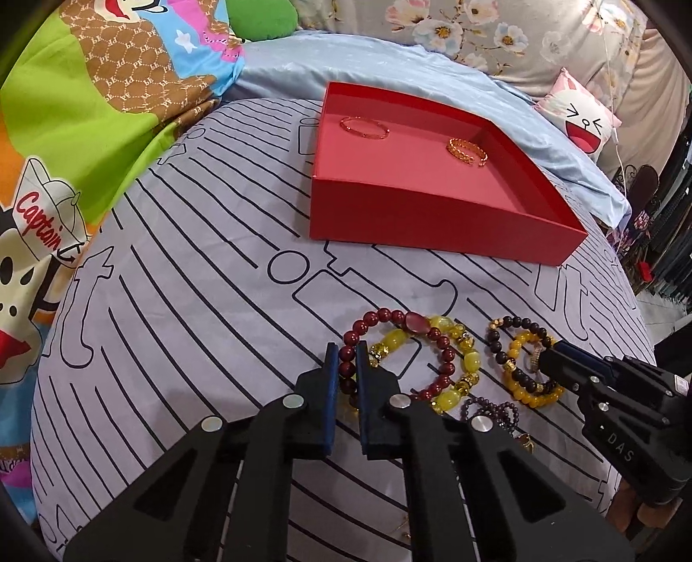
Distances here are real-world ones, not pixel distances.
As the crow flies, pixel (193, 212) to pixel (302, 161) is 4 in.
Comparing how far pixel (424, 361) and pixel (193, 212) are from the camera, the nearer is pixel (424, 361).
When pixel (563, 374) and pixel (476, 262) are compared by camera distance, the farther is pixel (476, 262).
